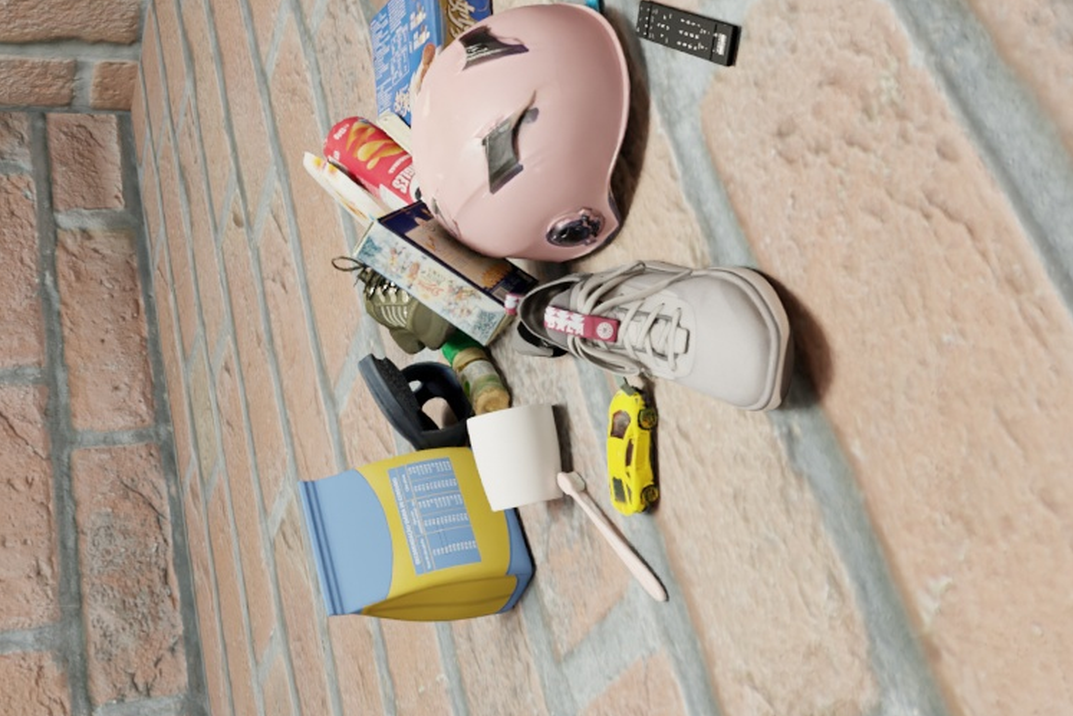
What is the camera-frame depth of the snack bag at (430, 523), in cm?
133.1
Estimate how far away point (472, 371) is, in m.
1.357
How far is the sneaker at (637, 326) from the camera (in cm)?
96.6
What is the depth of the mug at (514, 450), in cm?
125.2
